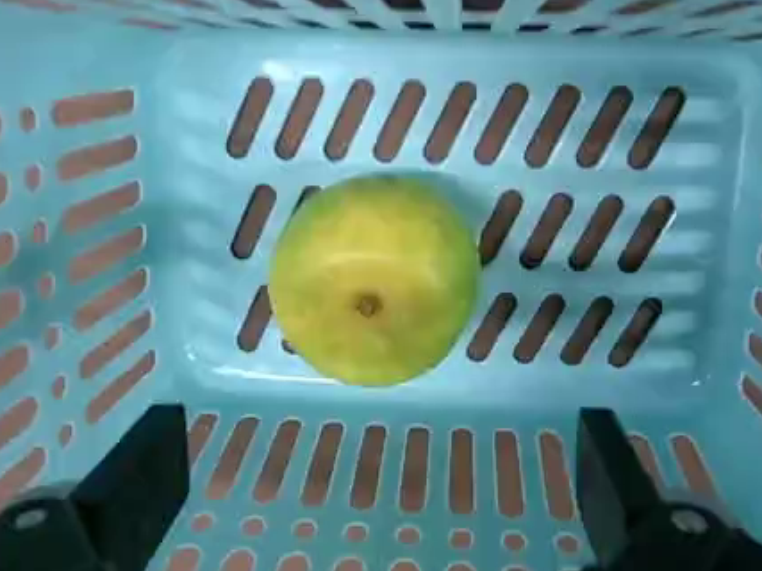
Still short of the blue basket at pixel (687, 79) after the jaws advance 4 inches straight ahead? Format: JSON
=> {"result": true}
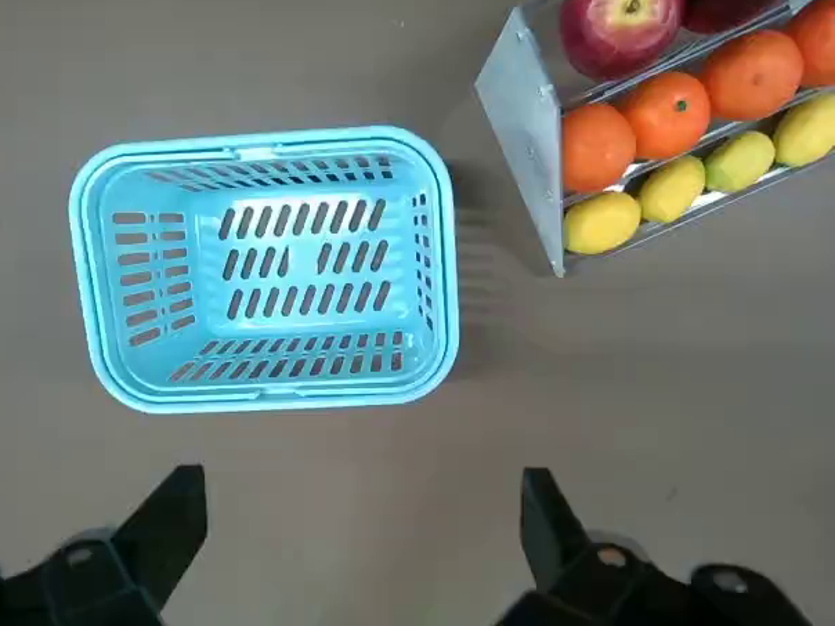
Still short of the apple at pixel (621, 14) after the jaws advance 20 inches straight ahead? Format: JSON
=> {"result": false}
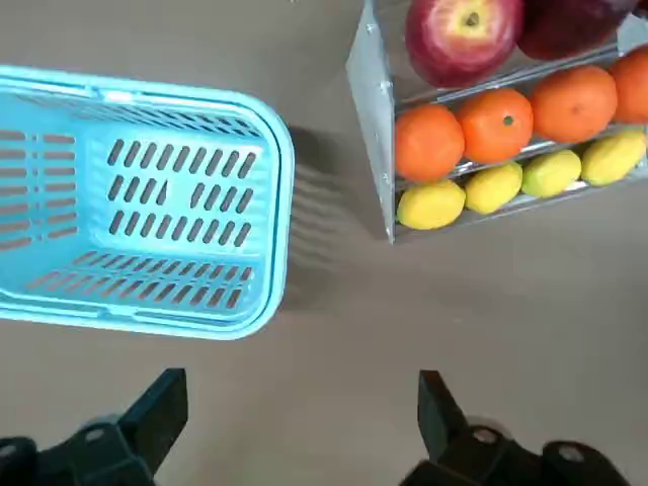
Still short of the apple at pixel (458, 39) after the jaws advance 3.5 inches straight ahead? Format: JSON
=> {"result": true}
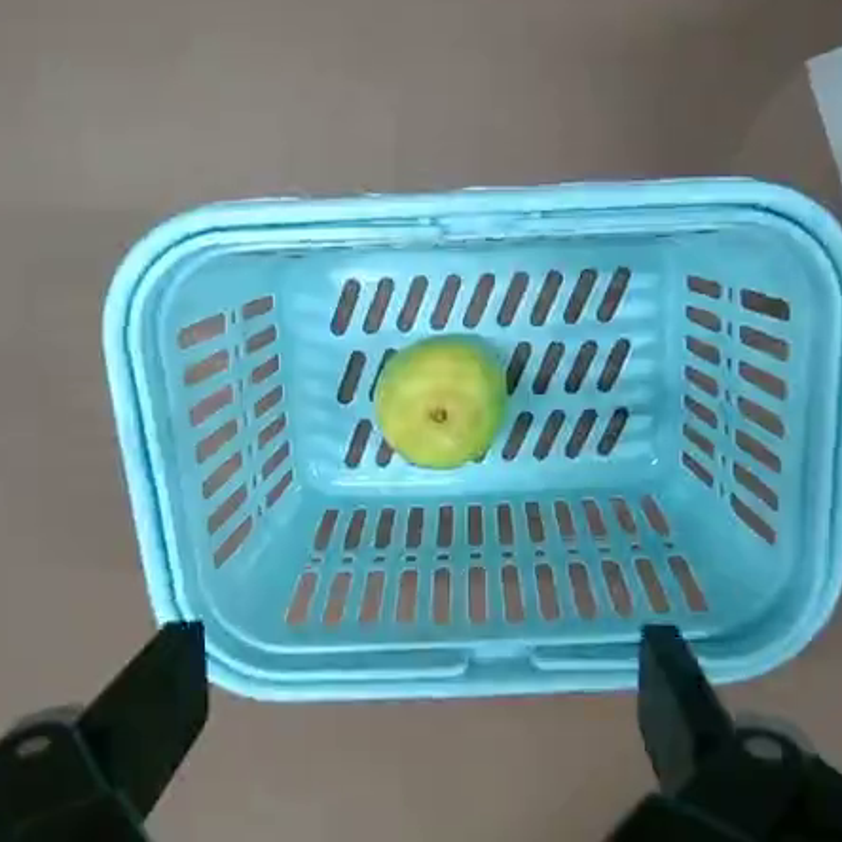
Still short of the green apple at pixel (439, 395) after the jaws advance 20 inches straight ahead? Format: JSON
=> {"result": false}
